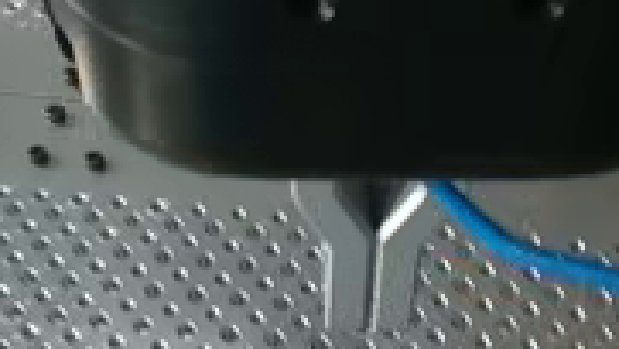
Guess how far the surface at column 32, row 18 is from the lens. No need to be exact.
60 cm.
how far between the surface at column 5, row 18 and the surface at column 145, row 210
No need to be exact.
18 cm.
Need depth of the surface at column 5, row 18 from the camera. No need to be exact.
60 cm.
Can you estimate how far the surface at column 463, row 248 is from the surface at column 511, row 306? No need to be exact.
4 cm.
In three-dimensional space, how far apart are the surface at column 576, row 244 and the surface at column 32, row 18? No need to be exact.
33 cm.
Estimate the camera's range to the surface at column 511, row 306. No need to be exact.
46 cm.
